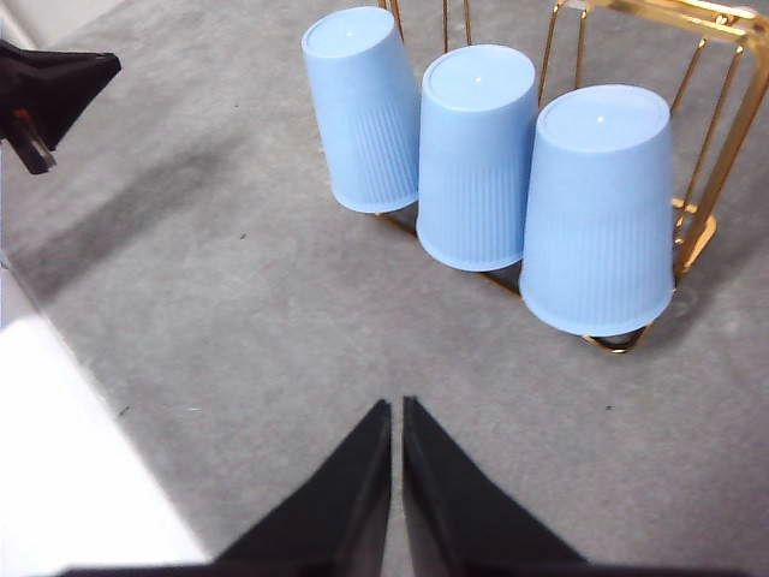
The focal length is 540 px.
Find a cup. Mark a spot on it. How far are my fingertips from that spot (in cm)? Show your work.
Where the fingertips would meet: pixel (398, 417), depth ≈ 12.3 cm
Cup: pixel (596, 275), depth ≈ 26.8 cm
Forward = object depth - fingertip depth = 26.8 - 12.3 = 14.5 cm
Right of the fingertips ≈ 9.9 cm
Down from the fingertips ≈ -3.5 cm
Distance = √(forward² + right² + down²) = √(14.5² + 9.9² + (-3.5)²) = 17.9 cm
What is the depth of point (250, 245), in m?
0.44
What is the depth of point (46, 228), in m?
0.50
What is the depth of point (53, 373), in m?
0.40
